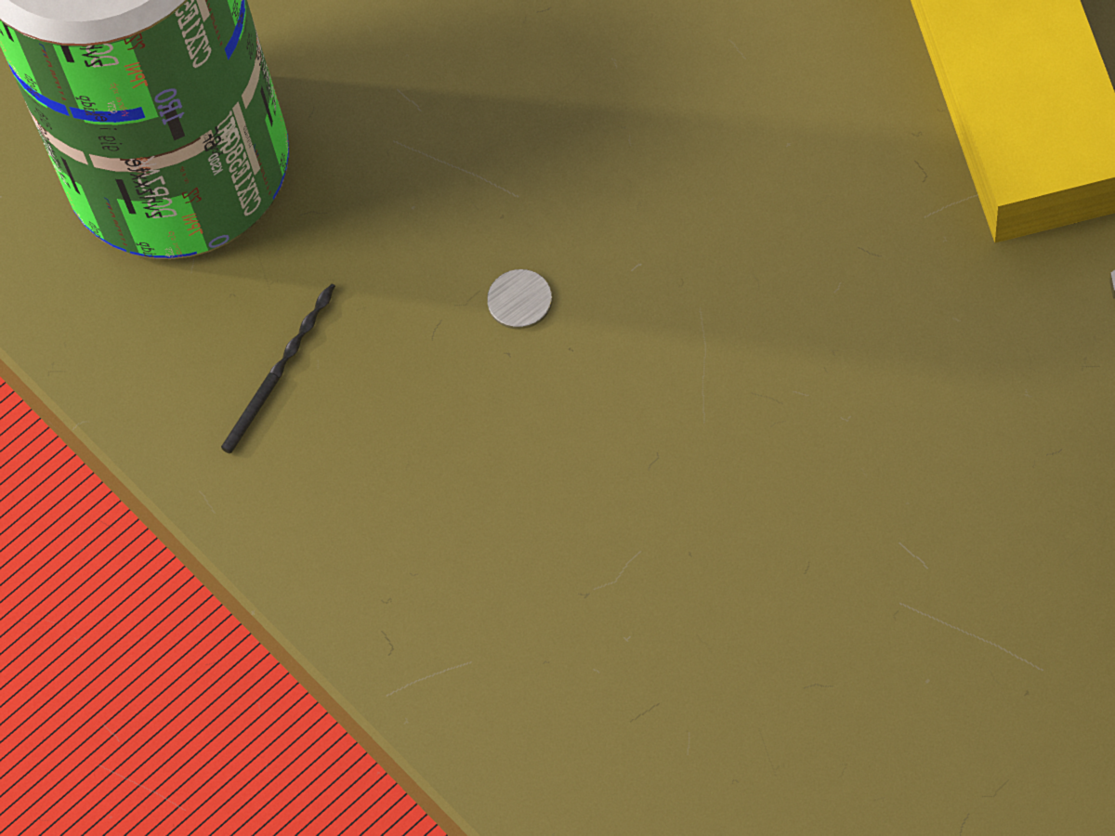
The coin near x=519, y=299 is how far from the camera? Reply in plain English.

Along the camera's viewing axis, the coin near x=519, y=299 is 0.894 metres out.

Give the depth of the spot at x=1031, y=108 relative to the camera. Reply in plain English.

The camera's distance to the spot at x=1031, y=108 comes out to 0.886 metres.

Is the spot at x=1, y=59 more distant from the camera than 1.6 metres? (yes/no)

no

